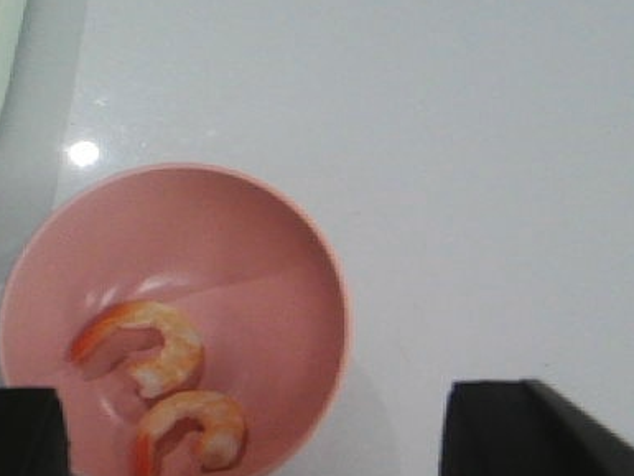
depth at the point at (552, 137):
16.3 inches
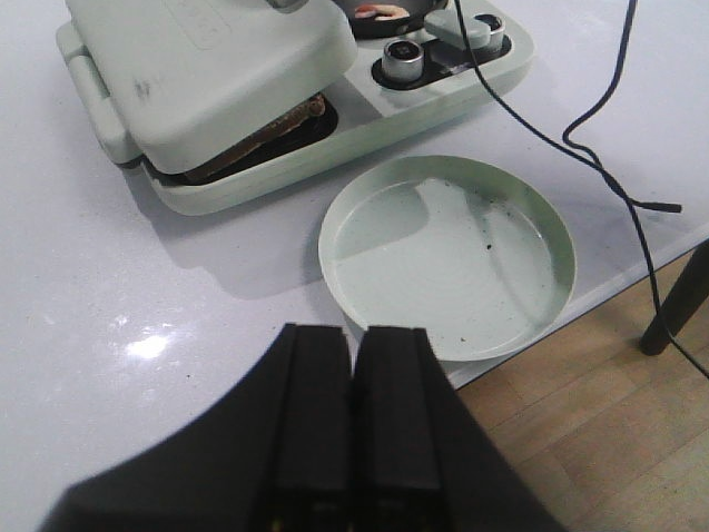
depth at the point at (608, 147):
19.0 inches
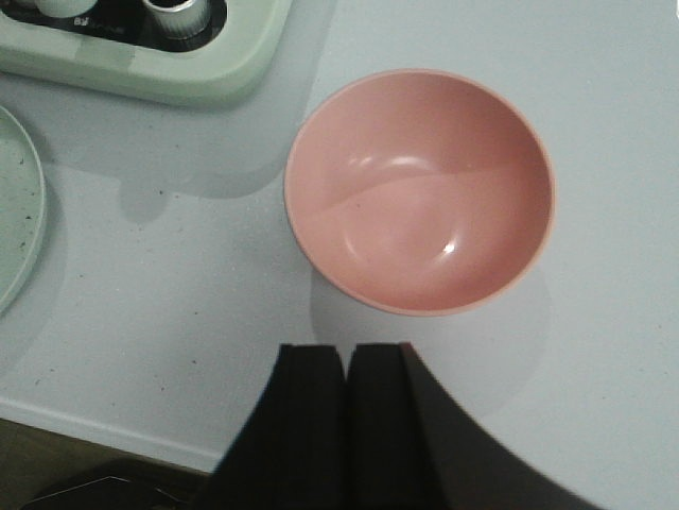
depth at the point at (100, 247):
12.3 inches
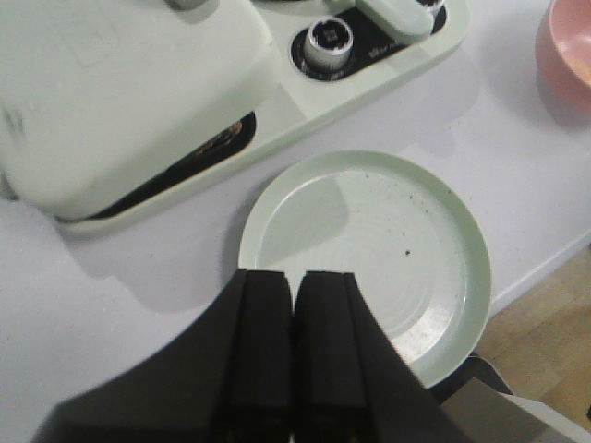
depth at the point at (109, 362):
12.1 inches
